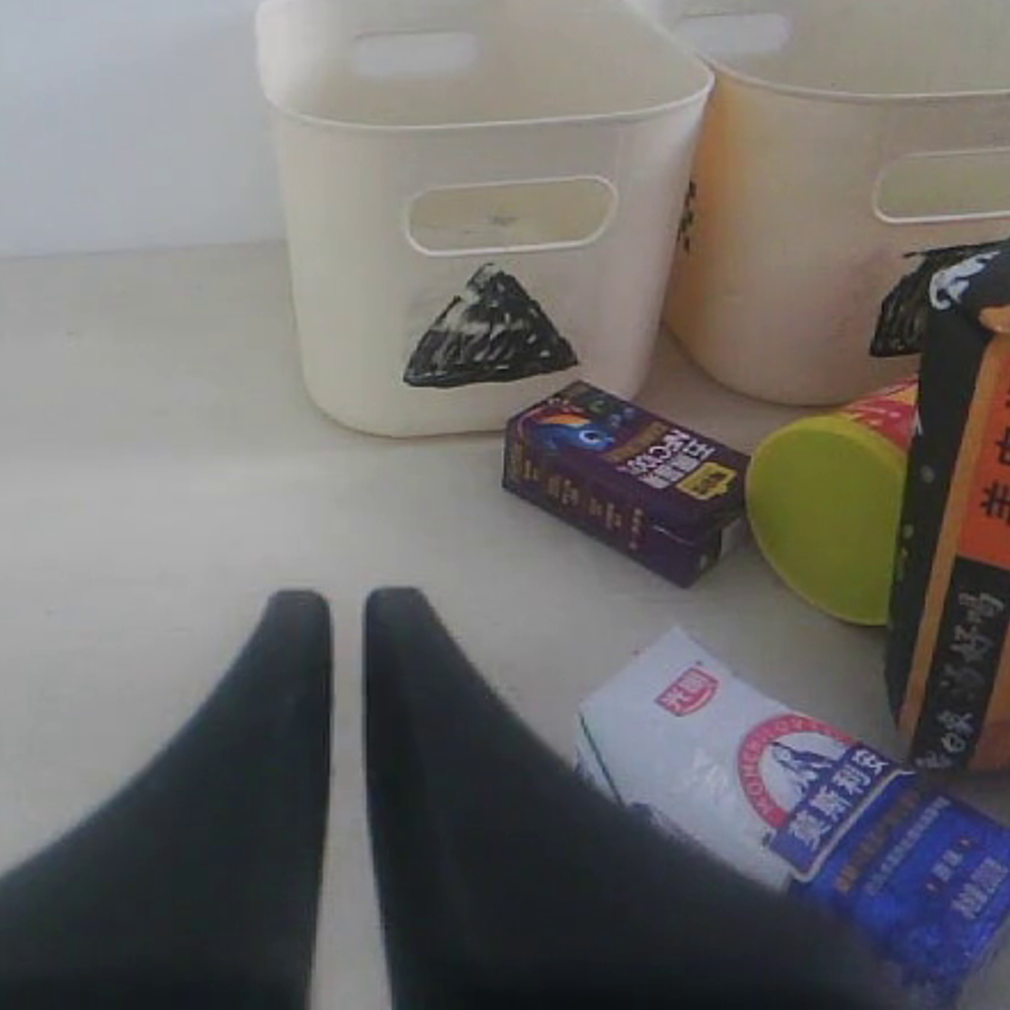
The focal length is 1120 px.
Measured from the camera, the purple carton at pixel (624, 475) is 40.2 centimeters away.
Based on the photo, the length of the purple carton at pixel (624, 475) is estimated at 9.3 centimeters.
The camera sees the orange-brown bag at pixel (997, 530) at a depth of 26.9 centimeters.
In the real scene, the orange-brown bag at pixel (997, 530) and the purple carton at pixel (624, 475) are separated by 14.4 centimeters, point to point.
